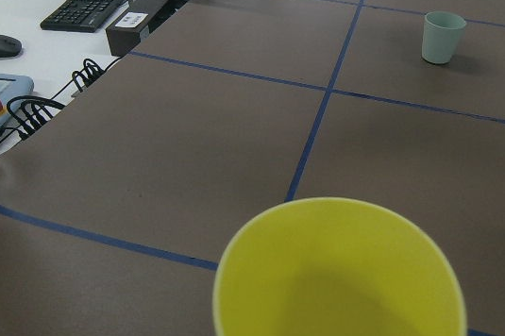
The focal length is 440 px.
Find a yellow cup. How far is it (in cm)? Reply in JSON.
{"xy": [321, 276], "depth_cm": 17.0}
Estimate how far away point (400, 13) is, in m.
1.057
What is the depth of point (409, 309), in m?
0.161
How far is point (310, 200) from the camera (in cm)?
16.7
